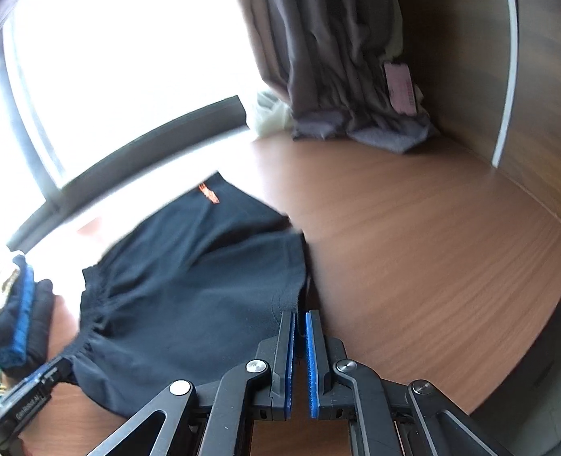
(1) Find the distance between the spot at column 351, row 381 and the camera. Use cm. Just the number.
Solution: 6.4
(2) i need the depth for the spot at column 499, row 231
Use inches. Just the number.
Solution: 9.8
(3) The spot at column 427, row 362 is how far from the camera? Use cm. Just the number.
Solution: 17.3
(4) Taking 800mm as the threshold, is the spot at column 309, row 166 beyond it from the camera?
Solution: No
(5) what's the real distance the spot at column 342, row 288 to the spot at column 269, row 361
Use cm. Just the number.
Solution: 19.0
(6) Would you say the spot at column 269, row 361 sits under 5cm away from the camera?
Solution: No
